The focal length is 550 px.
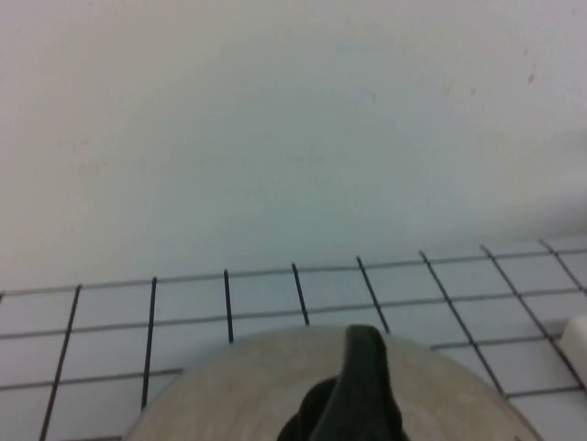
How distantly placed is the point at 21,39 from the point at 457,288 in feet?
1.016

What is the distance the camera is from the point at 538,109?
39.4cm

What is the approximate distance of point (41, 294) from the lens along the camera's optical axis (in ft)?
1.207

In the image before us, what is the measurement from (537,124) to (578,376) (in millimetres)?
180

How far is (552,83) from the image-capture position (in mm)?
383

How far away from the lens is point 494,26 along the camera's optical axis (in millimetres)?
351

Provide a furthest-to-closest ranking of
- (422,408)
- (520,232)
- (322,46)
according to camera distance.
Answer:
(520,232) → (322,46) → (422,408)

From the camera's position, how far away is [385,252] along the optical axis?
1.400 feet

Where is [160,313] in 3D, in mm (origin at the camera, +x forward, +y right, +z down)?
(352, -82, 54)

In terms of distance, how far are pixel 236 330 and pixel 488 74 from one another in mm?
235

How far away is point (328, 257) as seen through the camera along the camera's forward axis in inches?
16.24

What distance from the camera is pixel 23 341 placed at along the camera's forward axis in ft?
1.087

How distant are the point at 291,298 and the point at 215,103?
135mm

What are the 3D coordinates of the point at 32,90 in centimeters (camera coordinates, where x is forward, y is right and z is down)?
(32.2, -14.8, -7.9)

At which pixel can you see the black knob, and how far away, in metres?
[359, 386], 0.086 metres

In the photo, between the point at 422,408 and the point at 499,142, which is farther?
the point at 499,142

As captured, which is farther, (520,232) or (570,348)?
(520,232)

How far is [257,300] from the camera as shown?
1.198ft
